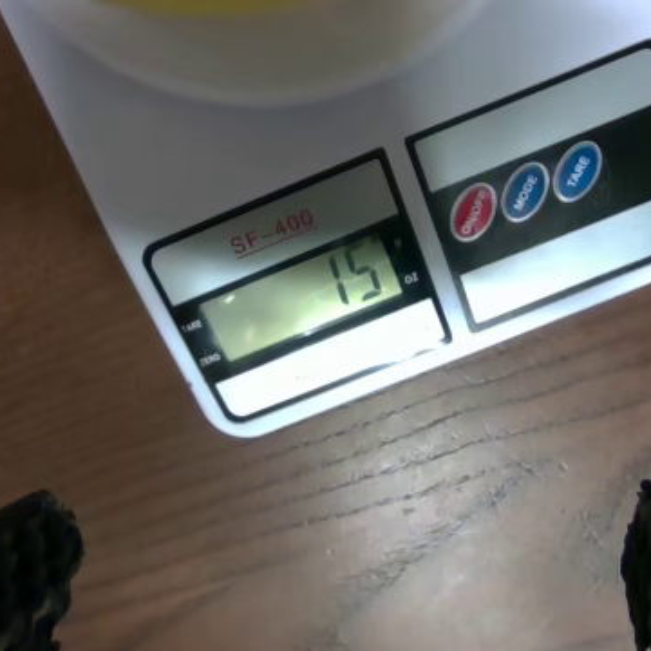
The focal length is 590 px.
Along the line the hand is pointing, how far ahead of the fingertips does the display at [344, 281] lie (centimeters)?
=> 7.5 centimeters
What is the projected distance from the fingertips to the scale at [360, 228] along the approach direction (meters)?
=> 0.077 meters
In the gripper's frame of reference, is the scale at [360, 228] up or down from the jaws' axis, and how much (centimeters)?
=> up 2.8 centimeters
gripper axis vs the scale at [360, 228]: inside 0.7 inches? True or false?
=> false
